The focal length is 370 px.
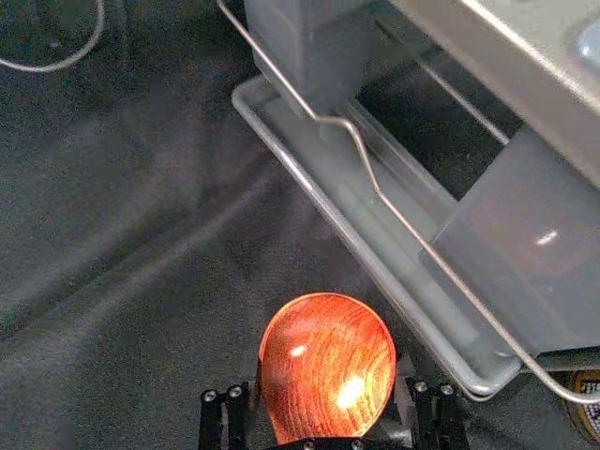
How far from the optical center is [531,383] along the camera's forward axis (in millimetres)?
193

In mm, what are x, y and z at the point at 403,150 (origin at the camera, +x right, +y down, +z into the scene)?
(65, -47, 232)

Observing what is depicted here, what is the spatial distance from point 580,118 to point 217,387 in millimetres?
187

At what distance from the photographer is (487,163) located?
25.0cm

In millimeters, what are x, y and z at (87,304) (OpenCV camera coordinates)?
(-119, 44, 206)

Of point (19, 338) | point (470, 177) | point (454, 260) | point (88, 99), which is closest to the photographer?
point (454, 260)

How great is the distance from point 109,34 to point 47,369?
25.1 centimetres

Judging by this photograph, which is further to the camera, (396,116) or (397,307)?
(396,116)

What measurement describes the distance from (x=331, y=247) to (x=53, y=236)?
0.552ft

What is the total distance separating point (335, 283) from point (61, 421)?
15.7 cm

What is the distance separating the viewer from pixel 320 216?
0.229 metres

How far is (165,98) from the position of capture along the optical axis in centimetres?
26.9

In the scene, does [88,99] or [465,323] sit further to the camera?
[88,99]

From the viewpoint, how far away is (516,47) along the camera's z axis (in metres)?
0.072

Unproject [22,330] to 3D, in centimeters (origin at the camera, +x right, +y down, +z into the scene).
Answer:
(-15.1, 5.7, 20.0)

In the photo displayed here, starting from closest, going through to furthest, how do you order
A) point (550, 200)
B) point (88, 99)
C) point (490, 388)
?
point (550, 200), point (490, 388), point (88, 99)

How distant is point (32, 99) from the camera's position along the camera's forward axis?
0.868 ft

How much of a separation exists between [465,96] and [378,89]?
6.5 centimetres

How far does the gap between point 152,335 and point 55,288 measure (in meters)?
0.065

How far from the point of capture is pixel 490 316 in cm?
13.5

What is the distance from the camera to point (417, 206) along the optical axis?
227 millimetres

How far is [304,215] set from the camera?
0.230 meters

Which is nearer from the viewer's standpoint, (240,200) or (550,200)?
(550,200)
